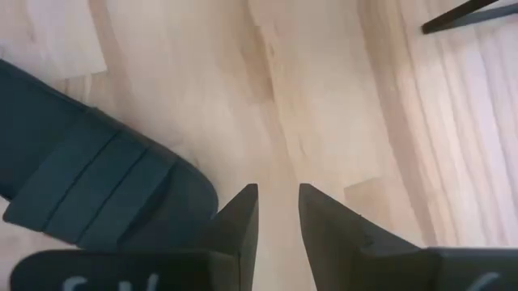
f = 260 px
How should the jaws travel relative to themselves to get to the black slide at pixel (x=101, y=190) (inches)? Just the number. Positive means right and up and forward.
(-4.5, -1.3, 2.2)
